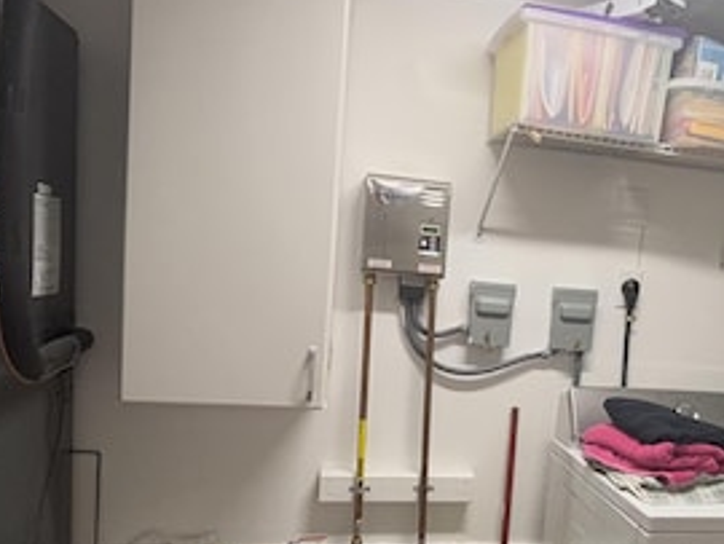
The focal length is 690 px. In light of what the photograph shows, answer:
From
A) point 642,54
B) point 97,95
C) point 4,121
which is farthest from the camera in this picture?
point 97,95

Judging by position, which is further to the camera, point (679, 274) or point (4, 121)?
point (679, 274)

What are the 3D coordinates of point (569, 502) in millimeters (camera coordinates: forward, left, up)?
(1937, -639, -703)

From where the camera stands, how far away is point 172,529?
2246mm

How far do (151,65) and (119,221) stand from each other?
53 centimetres

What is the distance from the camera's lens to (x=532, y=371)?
2247mm

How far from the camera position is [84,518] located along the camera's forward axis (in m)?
2.24

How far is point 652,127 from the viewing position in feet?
6.02

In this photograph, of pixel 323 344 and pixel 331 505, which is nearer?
pixel 323 344

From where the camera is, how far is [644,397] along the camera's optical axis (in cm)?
211

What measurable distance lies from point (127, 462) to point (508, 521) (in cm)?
121

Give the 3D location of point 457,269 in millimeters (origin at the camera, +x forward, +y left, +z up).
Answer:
(2240, -334, 1)

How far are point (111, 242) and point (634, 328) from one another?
5.50 feet

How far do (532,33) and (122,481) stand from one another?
178cm

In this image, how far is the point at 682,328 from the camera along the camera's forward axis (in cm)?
224

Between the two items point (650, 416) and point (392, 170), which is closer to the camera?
point (650, 416)

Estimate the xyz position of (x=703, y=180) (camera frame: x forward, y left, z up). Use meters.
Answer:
(2.24, -1.20, 0.32)

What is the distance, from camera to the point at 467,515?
225cm

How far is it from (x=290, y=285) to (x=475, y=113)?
2.77 feet

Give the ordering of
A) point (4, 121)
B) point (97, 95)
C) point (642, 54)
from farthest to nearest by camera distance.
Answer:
point (97, 95) > point (642, 54) > point (4, 121)

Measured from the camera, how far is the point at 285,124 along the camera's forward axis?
1.88 metres

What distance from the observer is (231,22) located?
1.88m

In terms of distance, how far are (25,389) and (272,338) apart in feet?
1.93
